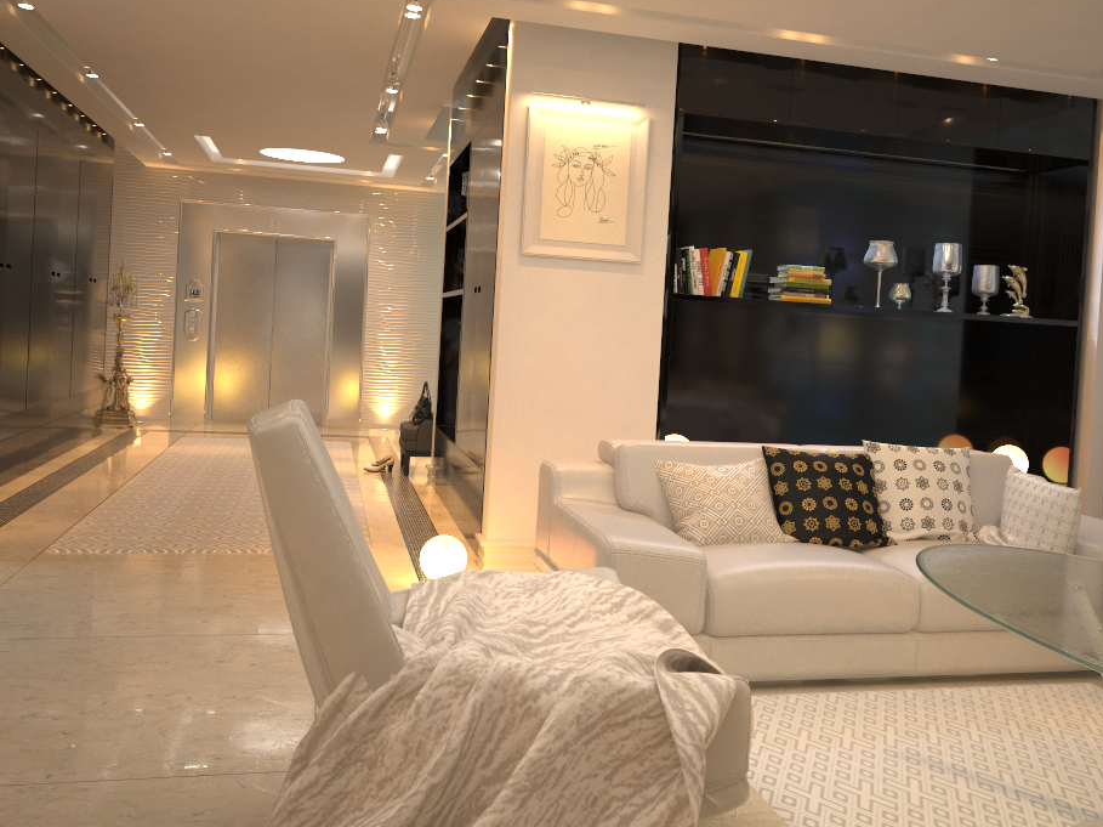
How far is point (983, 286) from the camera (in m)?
6.288
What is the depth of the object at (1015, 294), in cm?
613.6
